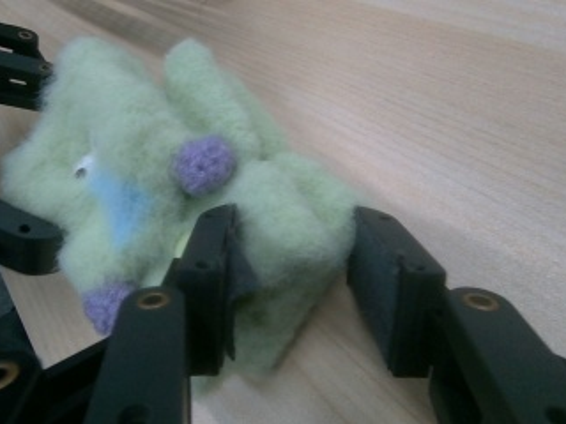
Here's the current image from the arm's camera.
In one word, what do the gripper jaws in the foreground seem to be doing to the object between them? grasping
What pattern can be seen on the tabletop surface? wood grain
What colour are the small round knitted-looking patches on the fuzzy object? purple
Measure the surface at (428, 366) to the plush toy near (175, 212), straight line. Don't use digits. seven centimetres
